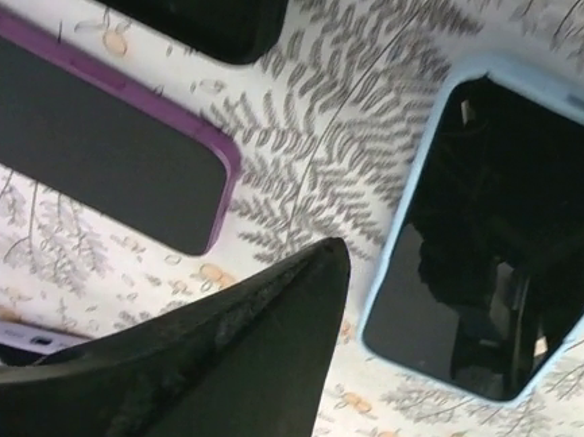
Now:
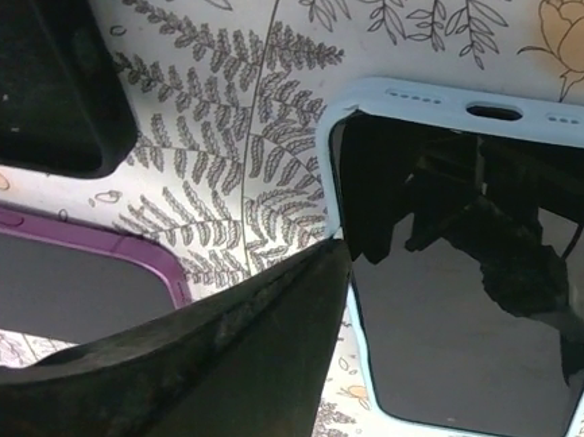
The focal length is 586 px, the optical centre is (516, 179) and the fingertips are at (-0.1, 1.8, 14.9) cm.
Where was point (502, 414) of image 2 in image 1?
[469, 369]
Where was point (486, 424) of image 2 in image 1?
[451, 374]
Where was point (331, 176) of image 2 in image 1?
[436, 123]
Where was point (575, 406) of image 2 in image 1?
[532, 376]
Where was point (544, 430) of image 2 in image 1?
[501, 390]
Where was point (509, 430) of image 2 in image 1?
[469, 385]
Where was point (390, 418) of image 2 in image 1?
[364, 351]
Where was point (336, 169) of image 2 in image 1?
[441, 118]
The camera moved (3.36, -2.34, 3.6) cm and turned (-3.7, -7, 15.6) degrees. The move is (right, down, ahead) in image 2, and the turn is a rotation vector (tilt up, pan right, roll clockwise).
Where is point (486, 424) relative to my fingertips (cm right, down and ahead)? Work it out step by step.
Same point in image 1: (451, 374)
Lens distortion: small
Without the rotation = (451, 374) rotated by (3.7, 7, -15.6) degrees = (571, 333)
Shift in y = 333 - 424 = -91 px
Pixels from centre = 333 - 179 = 154 px
Depth = (focal length * move down - pixels from centre * move ahead) / shift = (586 * (-2.34) - 154 * 3.6) / (-91) = (-1371.24 - 554.4) / (-91) = -1925.64 / (-91) = 21.2 cm
Right of the camera = (x - centre x) * depth / focal length = (486 - 516) * 21.2 / 586 = -1.1 cm
Down from the camera = (y - centre y) * depth / focal length = (424 - 179) * 21.2 / 586 = 8.9 cm
From the fingertips = (right, down, depth) - fingertips = (-1.1, 8.9, 21.2) - (-0.1, 1.8, 14.9) = (-1.0, 7.1, 6.3) cm
If I closed now, would that point be between the fingertips? no
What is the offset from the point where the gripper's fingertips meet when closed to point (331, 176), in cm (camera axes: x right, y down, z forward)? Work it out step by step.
Same point in image 1: (436, 123)
Lens distortion: small
Without the rotation = (436, 123) rotated by (3.7, 7, -15.6) degrees = (490, 100)
Shift in x = 490 - 331 = 159 px
Pixels from centre = 490 - 516 = -26 px
Depth = (focal length * move right - pixels from centre * move ahead) / shift = (586 * 3.36 - (-26) * 3.6) / 159 = (1968.96 - (-93.6)) / 159 = 2062.56 / 159 = 13.0 cm
Right of the camera = (x - centre x) * depth / focal length = (331 - 516) * 13.0 / 586 = -4.1 cm
Down from the camera = (y - centre y) * depth / focal length = (176 - 179) * 13.0 / 586 = -0.1 cm
From the fingertips = (right, down, depth) - fingertips = (-4.1, -0.1, 13.0) - (-0.1, 1.8, 14.9) = (-4.0, -1.9, -1.9) cm
If I closed now, would that point be between the fingertips? no
